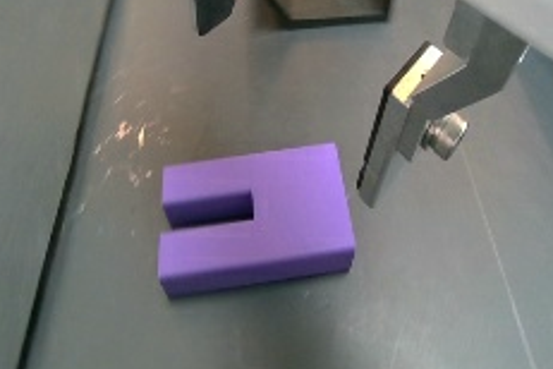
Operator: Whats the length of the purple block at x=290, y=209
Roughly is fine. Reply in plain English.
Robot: It's about 0.10 meters long.
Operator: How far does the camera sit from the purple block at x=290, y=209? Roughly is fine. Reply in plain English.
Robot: Estimated at 0.20 meters.
